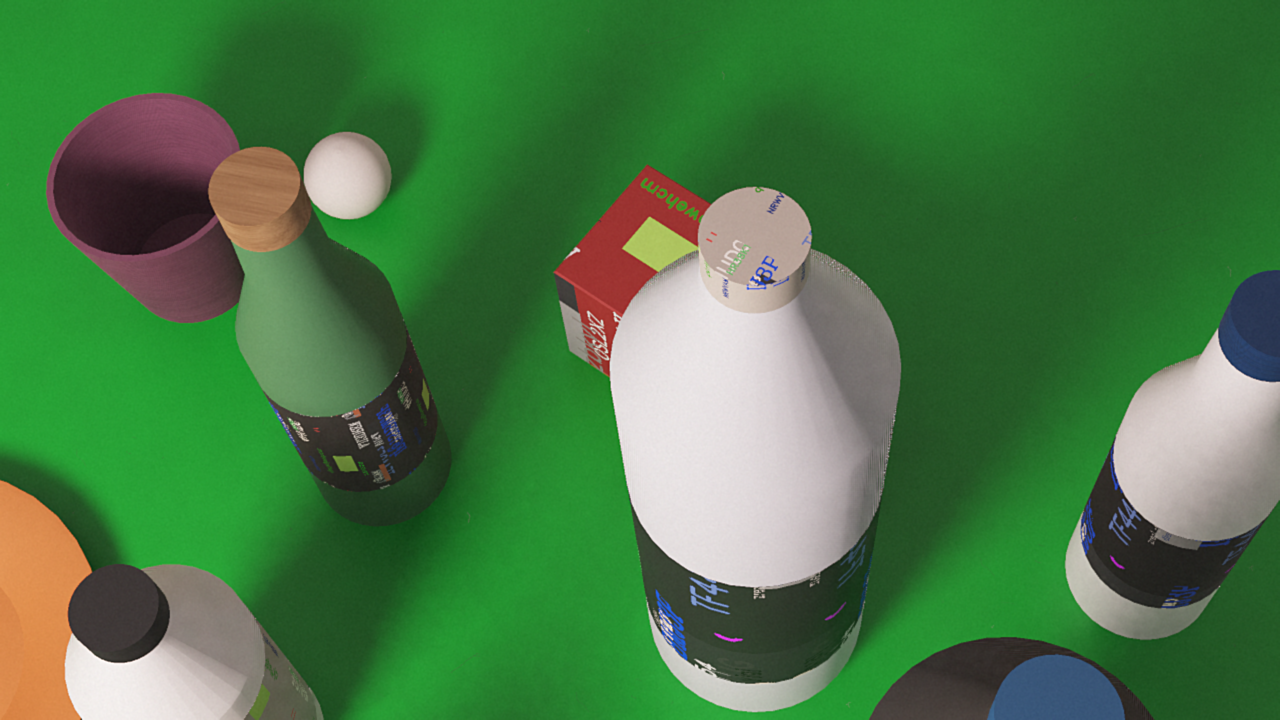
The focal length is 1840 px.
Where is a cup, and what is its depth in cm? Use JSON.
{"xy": [150, 203], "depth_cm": 84.7}
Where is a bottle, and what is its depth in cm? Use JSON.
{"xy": [755, 452], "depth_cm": 52.8}
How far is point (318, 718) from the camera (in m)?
0.74
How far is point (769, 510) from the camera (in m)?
0.55
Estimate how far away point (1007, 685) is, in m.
0.43
